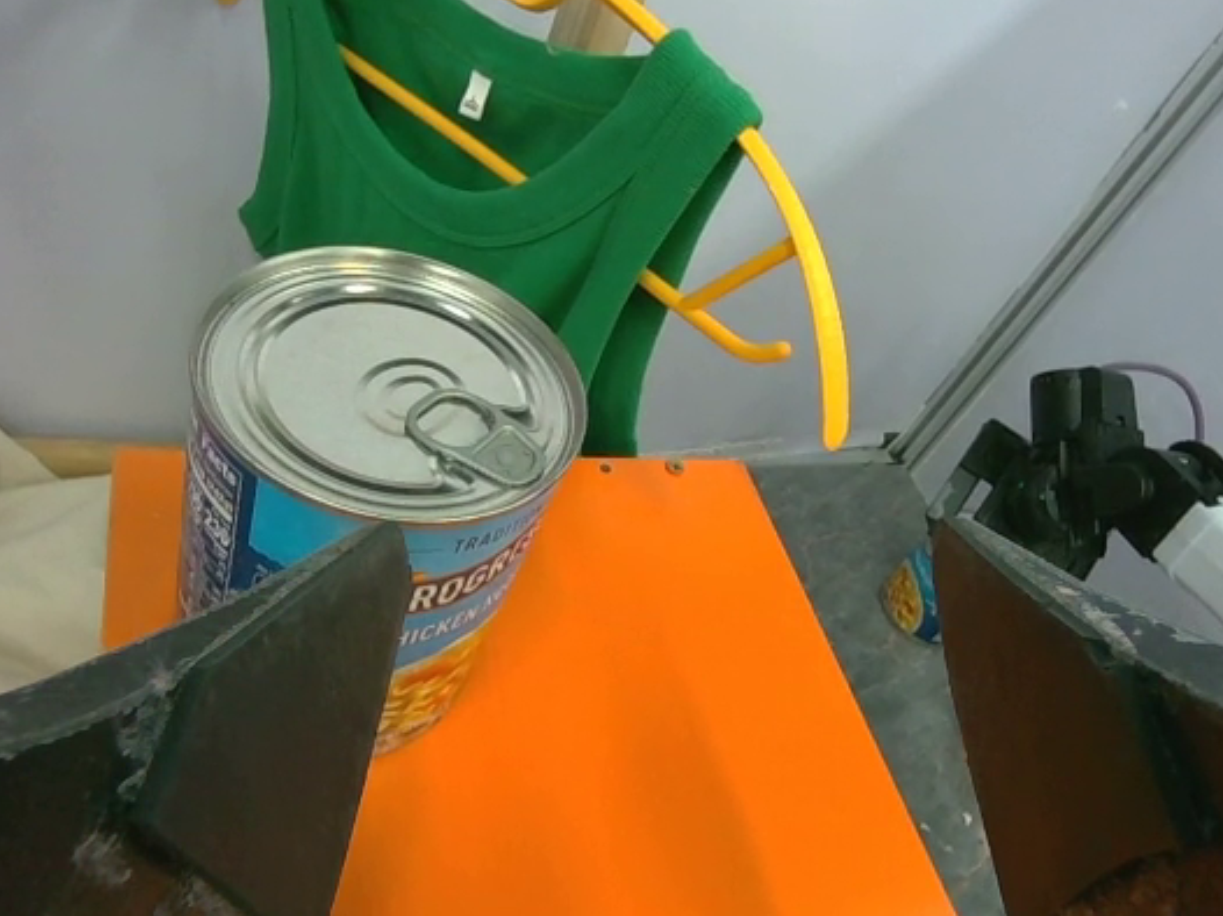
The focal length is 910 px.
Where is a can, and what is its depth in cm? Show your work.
Location: (373, 382)
Edge pixels: (193, 397), (520, 559)
Apparent size = √((520 - 193)² + (559 - 397)²) = 365 px
True size ≈ 7.5 cm
Distance = focal length × true size / apparent size = 910 × 7.5 / 365 = 18.7 cm
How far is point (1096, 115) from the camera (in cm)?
78.8
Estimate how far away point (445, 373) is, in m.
0.211
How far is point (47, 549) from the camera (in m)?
0.523
